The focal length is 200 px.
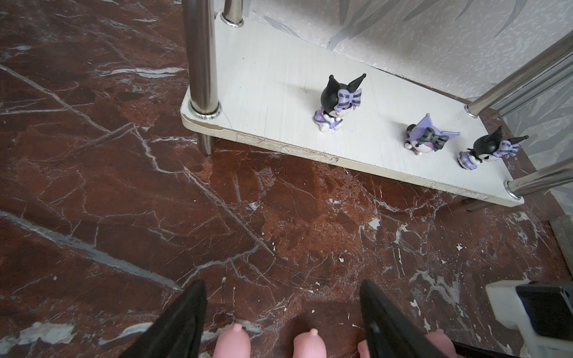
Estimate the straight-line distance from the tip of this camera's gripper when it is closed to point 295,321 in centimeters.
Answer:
13.8

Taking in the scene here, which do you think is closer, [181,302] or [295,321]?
[181,302]

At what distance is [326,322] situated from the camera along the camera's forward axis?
211 millimetres

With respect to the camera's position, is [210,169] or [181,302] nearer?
[181,302]

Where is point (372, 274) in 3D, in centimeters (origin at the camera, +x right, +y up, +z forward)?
(10.8, -11.2, 25.1)

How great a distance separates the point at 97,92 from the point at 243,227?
235 millimetres

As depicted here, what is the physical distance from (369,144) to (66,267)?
0.32 metres

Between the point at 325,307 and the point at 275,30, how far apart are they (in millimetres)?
353

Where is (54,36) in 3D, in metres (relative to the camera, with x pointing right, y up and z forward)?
(-0.296, 0.169, 0.257)

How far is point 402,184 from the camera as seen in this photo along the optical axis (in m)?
0.34

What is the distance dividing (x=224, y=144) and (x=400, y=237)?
0.28 metres

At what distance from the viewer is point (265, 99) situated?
0.761 ft

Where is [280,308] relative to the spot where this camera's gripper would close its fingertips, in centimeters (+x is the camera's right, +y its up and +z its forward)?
(-0.4, -7.3, 10.9)

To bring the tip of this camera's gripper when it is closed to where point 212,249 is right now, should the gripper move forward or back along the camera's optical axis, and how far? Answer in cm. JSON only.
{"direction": "forward", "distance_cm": 11.4}

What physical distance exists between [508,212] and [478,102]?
0.21 m

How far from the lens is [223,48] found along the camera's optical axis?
9.77 inches

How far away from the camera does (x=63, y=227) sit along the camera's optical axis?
179 millimetres

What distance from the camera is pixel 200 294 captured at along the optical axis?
89 mm

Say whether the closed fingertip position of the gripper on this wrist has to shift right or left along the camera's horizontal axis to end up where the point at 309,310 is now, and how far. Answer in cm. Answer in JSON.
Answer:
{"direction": "right", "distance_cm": 2.6}

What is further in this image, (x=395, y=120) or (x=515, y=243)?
(x=515, y=243)

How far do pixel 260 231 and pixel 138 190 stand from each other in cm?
13.4

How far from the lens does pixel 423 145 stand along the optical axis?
254mm

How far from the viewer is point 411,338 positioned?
0.06 metres

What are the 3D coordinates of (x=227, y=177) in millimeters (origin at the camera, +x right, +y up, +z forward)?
(-71, 1, 247)

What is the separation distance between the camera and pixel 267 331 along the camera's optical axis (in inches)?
7.56

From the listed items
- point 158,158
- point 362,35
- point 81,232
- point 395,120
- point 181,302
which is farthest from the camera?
point 362,35

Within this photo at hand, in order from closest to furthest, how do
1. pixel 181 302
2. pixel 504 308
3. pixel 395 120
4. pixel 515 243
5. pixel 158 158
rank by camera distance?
pixel 181 302 < pixel 504 308 < pixel 158 158 < pixel 395 120 < pixel 515 243
